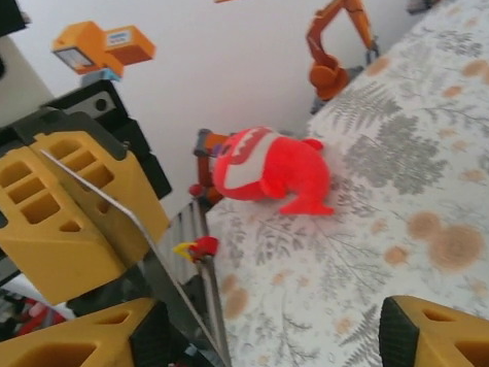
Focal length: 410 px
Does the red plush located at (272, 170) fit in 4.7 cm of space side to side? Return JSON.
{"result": false}
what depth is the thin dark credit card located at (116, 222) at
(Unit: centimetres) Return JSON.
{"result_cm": 12.8}
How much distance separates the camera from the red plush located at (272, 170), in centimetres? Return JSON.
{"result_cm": 52.5}
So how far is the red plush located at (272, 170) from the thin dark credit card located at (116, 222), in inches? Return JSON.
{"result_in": 15.7}
